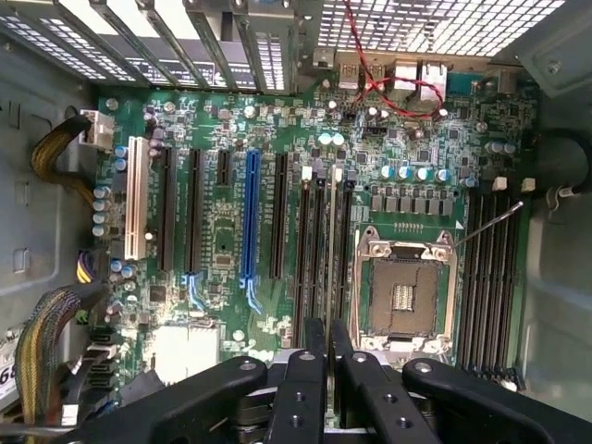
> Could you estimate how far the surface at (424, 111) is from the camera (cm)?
Around 26.2 centimetres
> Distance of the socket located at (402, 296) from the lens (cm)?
Around 26.8 centimetres
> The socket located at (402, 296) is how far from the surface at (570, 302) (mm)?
Around 105 millimetres
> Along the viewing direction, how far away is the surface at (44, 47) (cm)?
Around 19.6 centimetres
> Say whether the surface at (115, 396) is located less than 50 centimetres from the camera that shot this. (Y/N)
Y
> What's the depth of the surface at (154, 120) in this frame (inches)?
Around 10.0 inches
